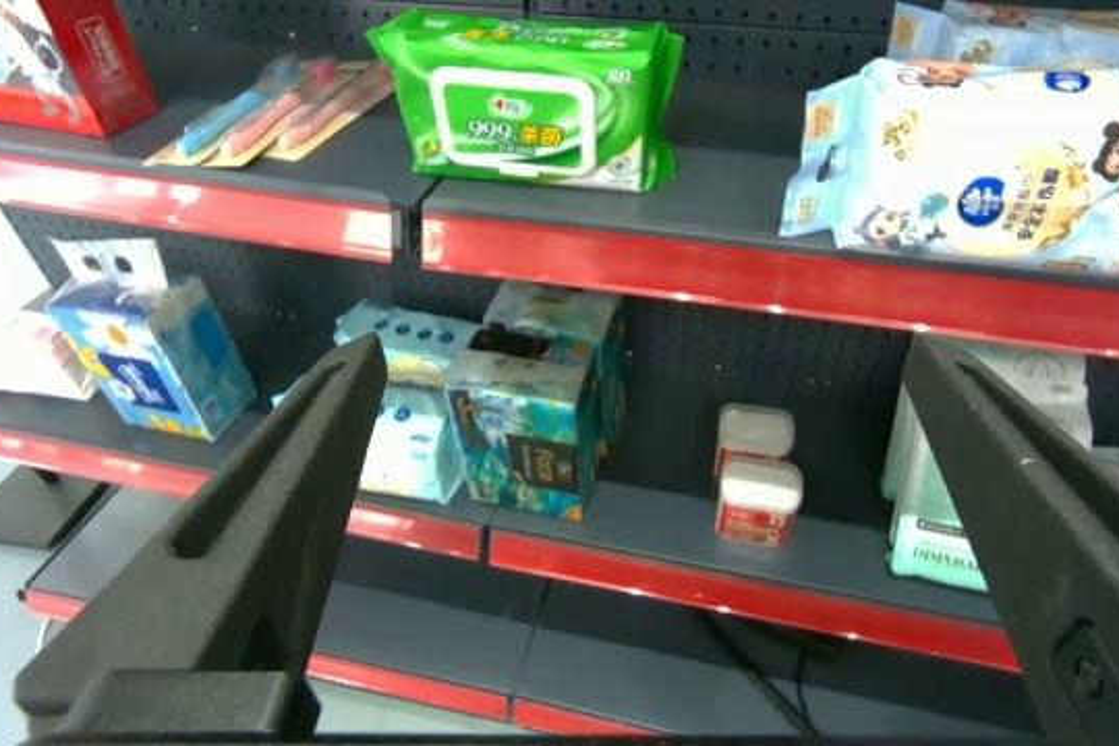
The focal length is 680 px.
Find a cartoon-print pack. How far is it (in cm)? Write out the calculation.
Pixel: (1062, 168)
Edges: (1016, 262), (1030, 71)
Apparent size = √((1030 − 1016)² + (262 − 71)²) = 192 px
True size ≈ 10.7 cm
Distance from the camera = focal length × true size ÷ apparent size = 680 × 10.7 ÷ 192 = 37.9 cm
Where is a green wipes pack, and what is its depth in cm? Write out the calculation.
Pixel: (531, 96)
Edges: (397, 92), (666, 108)
Apparent size = √((666 − 397)² + (108 − 92)²) = 269 px
True size ≈ 18.6 cm
Distance from the camera = focal length × true size ÷ apparent size = 680 × 18.6 ÷ 269 = 47.0 cm
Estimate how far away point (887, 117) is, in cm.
38.0
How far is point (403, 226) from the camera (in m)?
0.483
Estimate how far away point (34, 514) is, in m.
1.254
